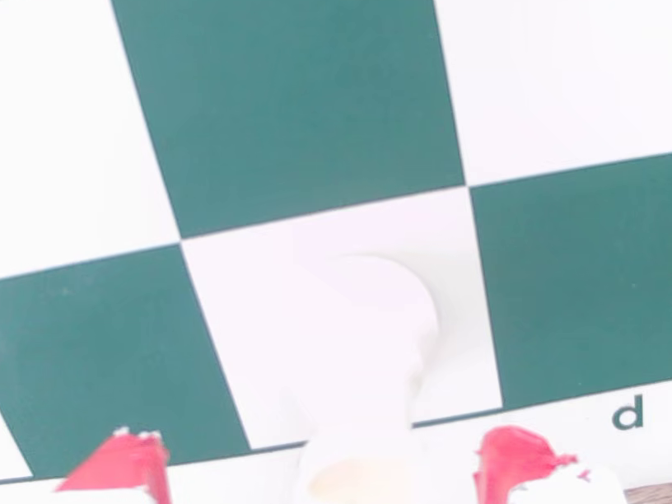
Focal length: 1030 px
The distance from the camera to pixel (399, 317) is 0.133 meters.
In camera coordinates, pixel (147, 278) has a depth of 0.131 meters.
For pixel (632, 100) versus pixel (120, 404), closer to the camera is pixel (632, 100).
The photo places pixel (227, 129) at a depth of 0.120 meters.
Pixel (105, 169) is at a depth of 0.122 meters.
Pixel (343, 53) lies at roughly 0.116 meters from the camera.
